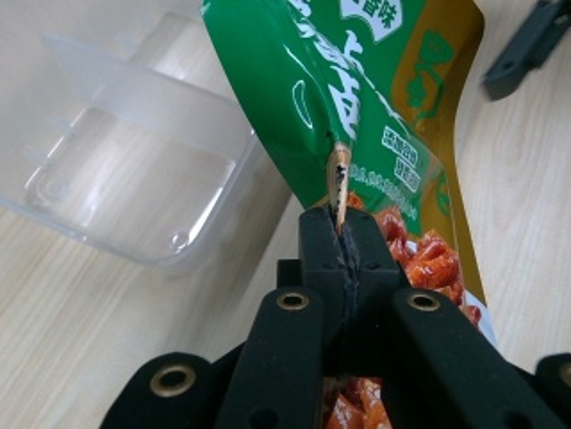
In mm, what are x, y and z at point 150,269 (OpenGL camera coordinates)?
(-78, -32, -227)

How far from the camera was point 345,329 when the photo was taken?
8.1 centimetres

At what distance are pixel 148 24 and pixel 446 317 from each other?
0.31m

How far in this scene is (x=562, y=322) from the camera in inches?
8.43

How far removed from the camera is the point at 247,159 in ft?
0.67

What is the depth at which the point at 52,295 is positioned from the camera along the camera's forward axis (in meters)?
0.22

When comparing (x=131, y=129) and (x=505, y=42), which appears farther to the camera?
(x=505, y=42)

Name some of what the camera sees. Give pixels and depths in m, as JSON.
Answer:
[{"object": "pouch", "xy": [341, 81], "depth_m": 0.118}]

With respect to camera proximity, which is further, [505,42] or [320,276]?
[505,42]

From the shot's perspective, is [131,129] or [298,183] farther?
[131,129]

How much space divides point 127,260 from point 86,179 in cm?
6.3

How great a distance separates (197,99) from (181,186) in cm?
6.2

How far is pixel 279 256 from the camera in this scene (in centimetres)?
22.9

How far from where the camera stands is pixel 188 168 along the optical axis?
0.25 m

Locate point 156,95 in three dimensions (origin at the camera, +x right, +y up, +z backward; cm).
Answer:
(-7.4, 6.8, -22.2)

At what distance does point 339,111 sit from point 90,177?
7.70 inches

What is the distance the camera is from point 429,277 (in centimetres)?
12.1

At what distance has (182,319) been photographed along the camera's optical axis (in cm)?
21.6
